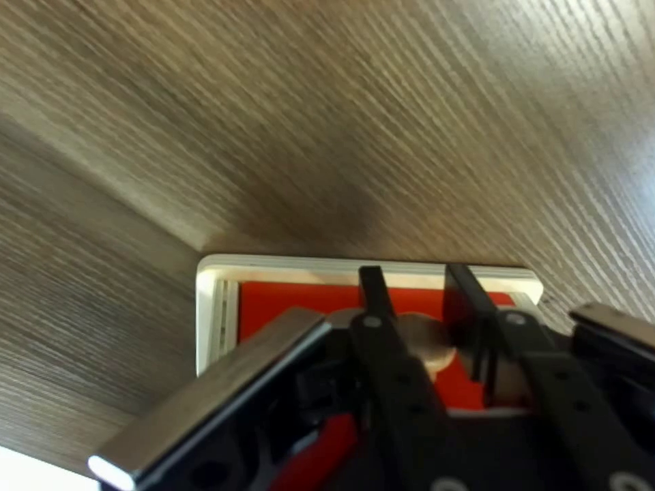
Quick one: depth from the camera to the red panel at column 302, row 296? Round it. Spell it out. Twenty centimetres
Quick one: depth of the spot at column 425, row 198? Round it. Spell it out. Twenty centimetres
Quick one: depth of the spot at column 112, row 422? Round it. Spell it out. Twenty-seven centimetres
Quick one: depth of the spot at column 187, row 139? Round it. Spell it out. Eighteen centimetres
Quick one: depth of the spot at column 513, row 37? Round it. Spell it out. Seventeen centimetres
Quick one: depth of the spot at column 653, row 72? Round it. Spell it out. Eighteen centimetres
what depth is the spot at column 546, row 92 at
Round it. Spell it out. Eighteen centimetres
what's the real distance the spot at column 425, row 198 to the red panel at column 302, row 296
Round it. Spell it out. Six centimetres
